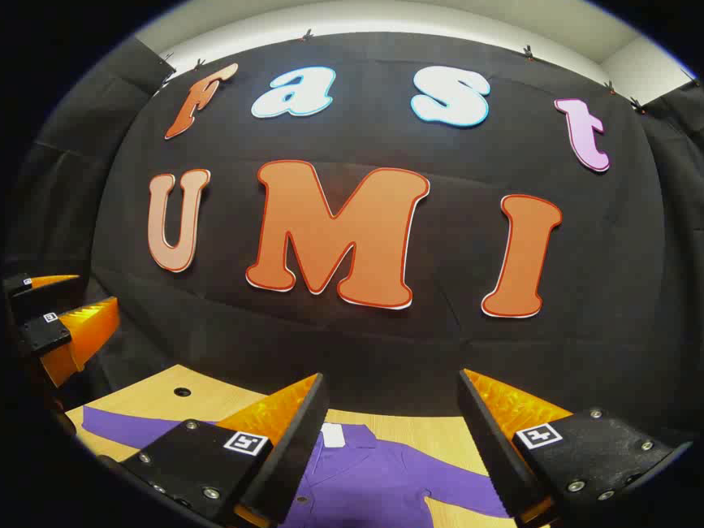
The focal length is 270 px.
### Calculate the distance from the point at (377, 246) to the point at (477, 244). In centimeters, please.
20.2 centimeters.

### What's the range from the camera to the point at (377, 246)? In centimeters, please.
51.5 centimeters.

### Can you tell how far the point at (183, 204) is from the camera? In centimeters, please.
59.3 centimeters.

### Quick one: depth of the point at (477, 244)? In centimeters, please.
48.4 centimeters.

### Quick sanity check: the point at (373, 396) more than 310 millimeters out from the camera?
Yes.

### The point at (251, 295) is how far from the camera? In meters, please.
0.593 meters.

